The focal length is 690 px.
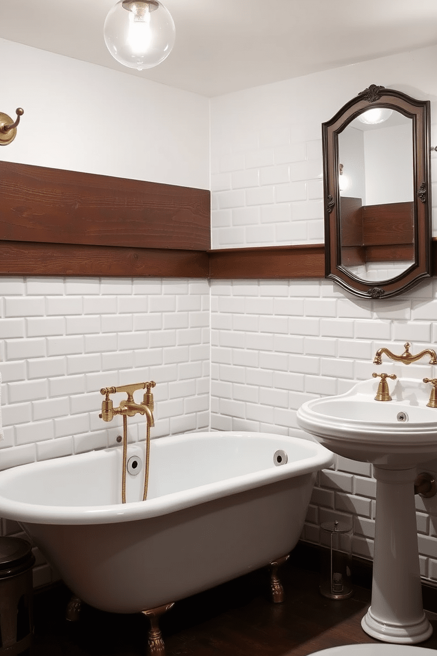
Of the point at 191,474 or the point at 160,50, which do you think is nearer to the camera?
the point at 160,50

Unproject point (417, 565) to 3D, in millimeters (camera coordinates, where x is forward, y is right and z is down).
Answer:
(2932, 840, 1003)

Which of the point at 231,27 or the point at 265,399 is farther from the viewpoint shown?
the point at 265,399

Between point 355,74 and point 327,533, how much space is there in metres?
2.33

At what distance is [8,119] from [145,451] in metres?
1.70

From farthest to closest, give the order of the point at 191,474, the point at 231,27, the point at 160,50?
1. the point at 191,474
2. the point at 231,27
3. the point at 160,50

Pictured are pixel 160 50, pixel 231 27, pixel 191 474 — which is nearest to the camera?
pixel 160 50

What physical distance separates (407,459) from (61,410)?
5.33ft

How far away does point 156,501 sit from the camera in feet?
8.46

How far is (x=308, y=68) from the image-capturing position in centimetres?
349

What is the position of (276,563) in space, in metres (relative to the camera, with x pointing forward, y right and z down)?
(3.27, 0.27, 1.11)

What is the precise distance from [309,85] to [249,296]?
3.86ft

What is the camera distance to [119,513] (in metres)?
2.47

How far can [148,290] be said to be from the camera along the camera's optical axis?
3.76m

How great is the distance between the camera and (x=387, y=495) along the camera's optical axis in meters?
2.94

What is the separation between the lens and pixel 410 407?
3139 mm

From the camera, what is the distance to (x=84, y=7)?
8.85ft

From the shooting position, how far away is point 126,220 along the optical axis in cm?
359

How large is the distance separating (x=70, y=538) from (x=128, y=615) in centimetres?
75

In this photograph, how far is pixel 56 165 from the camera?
10.7 ft

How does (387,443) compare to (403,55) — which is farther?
(403,55)

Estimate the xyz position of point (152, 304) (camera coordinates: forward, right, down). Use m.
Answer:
(3.79, -0.36, -0.13)

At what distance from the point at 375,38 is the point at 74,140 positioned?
148cm
